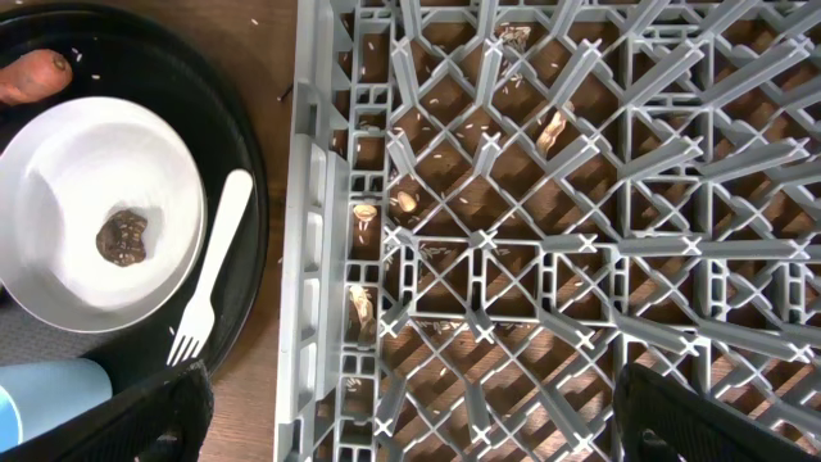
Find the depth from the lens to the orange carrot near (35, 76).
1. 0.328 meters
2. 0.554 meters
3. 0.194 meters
1
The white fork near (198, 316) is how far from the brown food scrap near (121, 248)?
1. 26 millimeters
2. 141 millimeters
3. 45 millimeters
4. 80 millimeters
4
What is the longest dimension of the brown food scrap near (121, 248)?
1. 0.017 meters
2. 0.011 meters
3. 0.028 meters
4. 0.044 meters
4
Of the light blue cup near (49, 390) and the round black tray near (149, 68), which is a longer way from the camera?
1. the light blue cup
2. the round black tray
2
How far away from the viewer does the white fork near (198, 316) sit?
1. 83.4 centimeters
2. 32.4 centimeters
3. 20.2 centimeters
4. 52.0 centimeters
2
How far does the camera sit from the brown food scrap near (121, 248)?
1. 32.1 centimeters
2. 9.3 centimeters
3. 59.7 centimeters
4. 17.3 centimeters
1
